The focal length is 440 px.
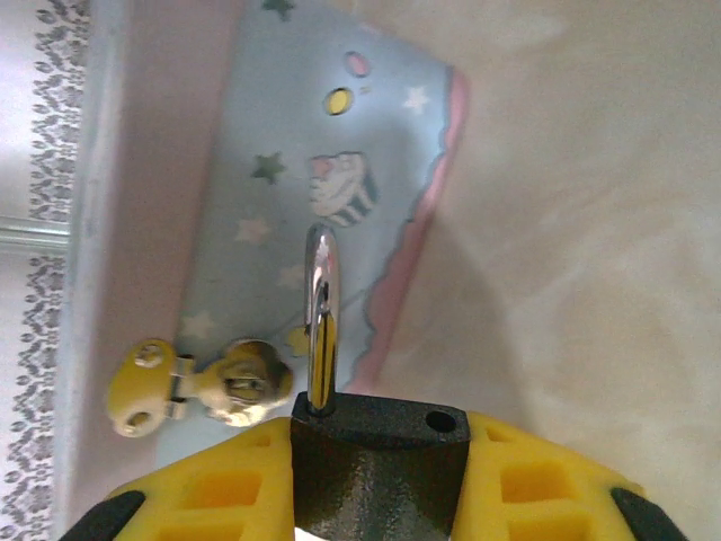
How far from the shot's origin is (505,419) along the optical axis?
95 mm

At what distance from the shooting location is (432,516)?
0.258 feet

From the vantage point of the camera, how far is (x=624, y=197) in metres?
0.079

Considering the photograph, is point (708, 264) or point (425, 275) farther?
point (425, 275)

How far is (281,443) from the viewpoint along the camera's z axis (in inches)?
3.13

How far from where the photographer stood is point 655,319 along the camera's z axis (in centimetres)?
7.3

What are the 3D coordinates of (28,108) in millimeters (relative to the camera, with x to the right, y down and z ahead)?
(-370, -186, 489)

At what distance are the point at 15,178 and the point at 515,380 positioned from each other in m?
0.698

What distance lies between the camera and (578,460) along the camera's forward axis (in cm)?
7.1

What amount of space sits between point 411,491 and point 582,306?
0.047 meters

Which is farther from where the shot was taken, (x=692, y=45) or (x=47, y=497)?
(x=47, y=497)

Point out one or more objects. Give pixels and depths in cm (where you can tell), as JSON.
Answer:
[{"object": "pale blue tin", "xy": [303, 169]}, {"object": "padlock", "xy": [377, 457], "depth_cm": 7.7}]

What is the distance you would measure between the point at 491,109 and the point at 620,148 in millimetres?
33

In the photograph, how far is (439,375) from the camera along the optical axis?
4.40 inches

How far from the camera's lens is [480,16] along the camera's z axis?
0.109 metres

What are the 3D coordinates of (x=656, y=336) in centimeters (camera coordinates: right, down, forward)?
(4.9, 1.0, 7.3)

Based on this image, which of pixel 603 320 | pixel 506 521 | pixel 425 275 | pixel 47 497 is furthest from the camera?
pixel 47 497

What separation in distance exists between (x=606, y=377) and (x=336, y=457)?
51 millimetres
